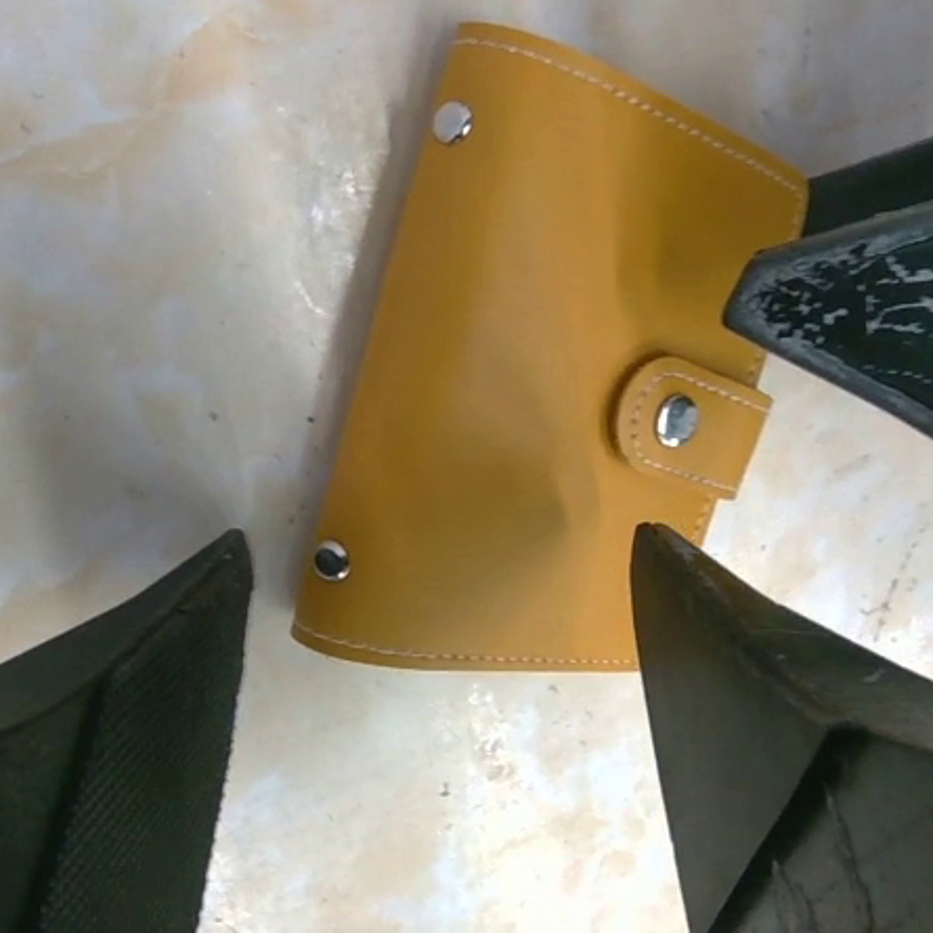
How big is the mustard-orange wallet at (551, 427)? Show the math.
Actual size ~ 10.4 cm
Endpoints: (486, 669), (644, 87)
Apparent size = sqrt((644 - 486)**2 + (669 - 87)**2) = 603 px
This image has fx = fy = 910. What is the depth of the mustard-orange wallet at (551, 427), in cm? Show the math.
Depth = focal length * actual size / apparent size = 910 * 10.4 / 603 = 15.7 cm
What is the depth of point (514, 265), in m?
0.146
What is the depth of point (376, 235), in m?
0.151
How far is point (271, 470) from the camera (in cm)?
15.3
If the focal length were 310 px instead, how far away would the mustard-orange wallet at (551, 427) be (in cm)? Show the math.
Depth = focal length * actual size / apparent size = 310 * 10.4 / 603 = 5.3 cm
